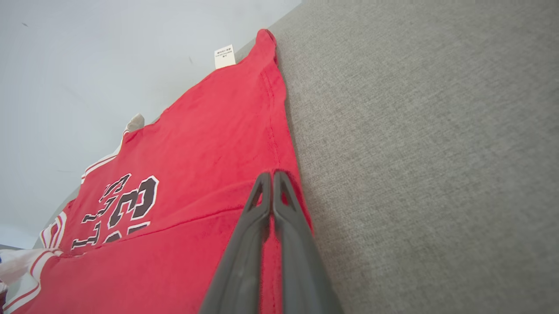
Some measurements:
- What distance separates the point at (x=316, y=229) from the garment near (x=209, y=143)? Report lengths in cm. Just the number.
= 13.0
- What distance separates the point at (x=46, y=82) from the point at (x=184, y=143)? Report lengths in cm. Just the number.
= 52.2
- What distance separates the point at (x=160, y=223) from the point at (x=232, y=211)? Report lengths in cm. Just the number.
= 7.7
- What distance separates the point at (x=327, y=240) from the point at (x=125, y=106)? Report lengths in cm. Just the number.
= 61.7
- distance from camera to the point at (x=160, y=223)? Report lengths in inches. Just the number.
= 6.7
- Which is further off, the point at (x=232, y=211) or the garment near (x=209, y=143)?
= garment near (x=209, y=143)
